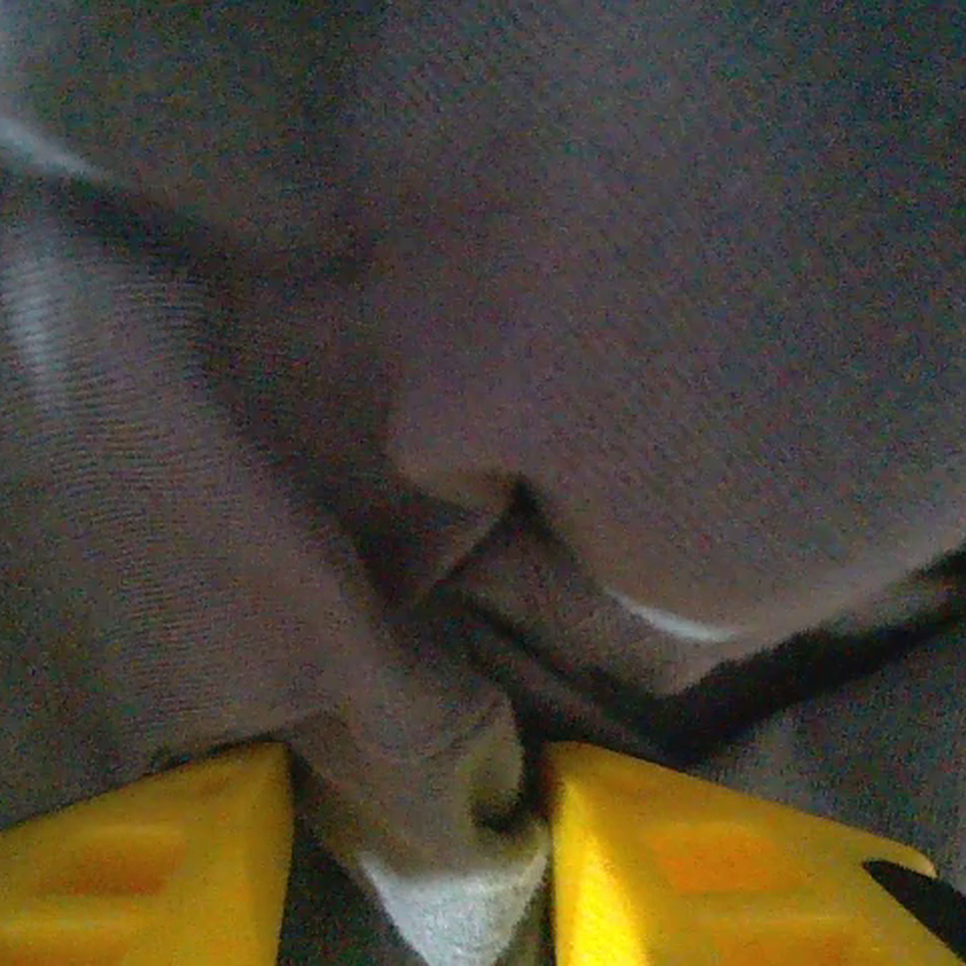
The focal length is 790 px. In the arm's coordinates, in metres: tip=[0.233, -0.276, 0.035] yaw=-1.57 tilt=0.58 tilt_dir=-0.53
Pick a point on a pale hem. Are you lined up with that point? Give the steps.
Pale hem: pixel (451, 886)
Where the gripper would land: (415, 784)
Gap right in the image: about -0.001 m
Gap up in the image: about -0.007 m
Image right, in the arm's axes = (cos(yaw), sin(yaw)) = (cos(-1.57), sin(-1.57)) = (0.001, -1.000)
Image up, in the arm's axes = (-sin(yaw), cos(yaw)) = (1.000, 0.001)
Move = gap right * image right + gap up * image up = -0.001 * (0.001, -1.000) + (-0.007) * (1.000, 0.001) = (-0.007, 0.001) m
New position = tip + move = (0.233, -0.276) + (-0.007, 0.001) = (0.226, -0.275) m
Length of the move = sqrt((-0.007)^2 + 0.001^2) = 0.007 m
Lined up (within 0.02 m)? 0.007 < 0.02, so yes
